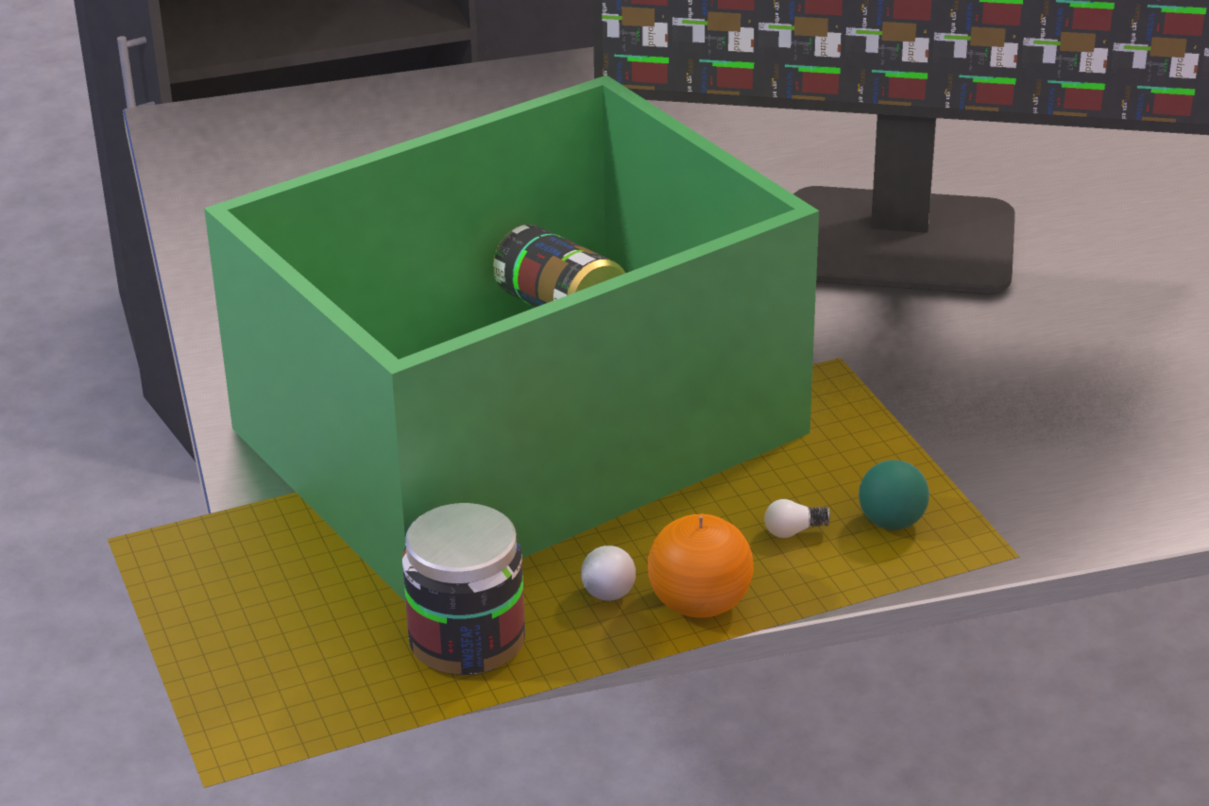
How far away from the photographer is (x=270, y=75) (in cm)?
363.3

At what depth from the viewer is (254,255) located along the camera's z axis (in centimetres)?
188.2

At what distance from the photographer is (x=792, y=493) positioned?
1975mm

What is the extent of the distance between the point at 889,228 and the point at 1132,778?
87.5cm

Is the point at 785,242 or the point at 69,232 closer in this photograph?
the point at 785,242

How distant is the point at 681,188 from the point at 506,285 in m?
0.179

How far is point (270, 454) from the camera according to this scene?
6.583 feet

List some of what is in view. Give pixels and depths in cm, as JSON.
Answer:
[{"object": "ball", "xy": [608, 573], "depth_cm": 183.6}, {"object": "bulb", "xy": [793, 517], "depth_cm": 190.7}]

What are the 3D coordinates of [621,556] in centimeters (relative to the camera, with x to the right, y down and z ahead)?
(1.4, 11.9, 184.5)

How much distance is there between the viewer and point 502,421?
1824 millimetres

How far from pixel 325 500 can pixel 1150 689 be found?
1386mm

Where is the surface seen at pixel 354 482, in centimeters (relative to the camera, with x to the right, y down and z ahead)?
(-19.6, 6.3, 186.9)

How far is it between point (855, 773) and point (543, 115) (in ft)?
3.545

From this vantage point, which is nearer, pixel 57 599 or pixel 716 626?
pixel 716 626

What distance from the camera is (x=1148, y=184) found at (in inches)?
94.17

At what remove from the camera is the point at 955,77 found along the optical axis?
7.193 feet

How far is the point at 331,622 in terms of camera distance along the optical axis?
1.847 meters

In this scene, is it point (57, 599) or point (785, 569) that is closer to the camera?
point (785, 569)
